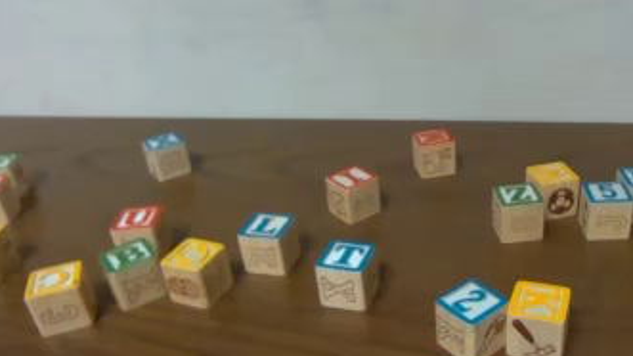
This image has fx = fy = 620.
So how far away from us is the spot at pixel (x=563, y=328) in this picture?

Close to 29.9 centimetres.

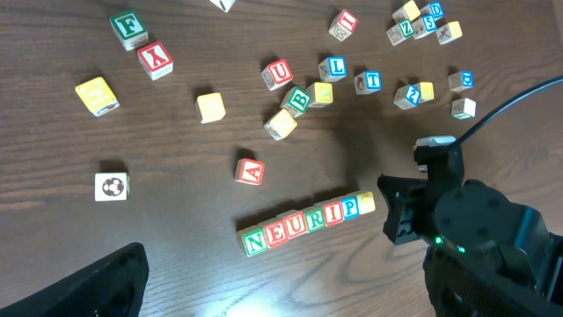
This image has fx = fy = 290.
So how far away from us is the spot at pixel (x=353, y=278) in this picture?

Close to 45.9 centimetres.

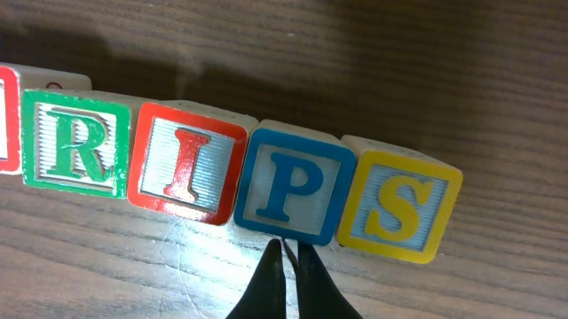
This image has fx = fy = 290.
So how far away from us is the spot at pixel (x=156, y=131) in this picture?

Close to 7.8 centimetres.

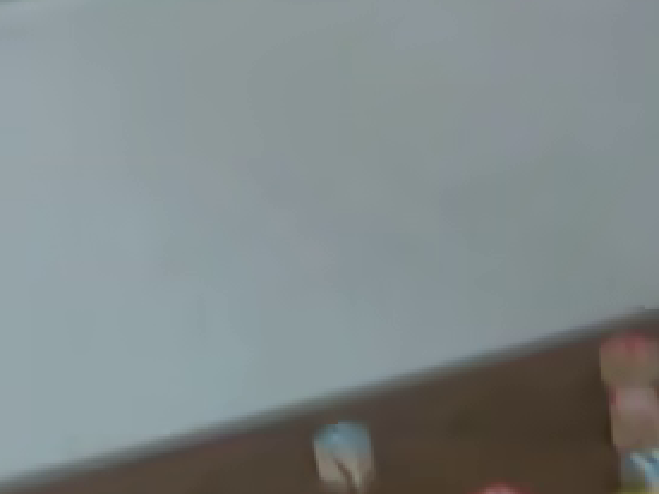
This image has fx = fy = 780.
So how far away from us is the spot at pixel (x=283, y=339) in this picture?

Close to 66.3 centimetres.

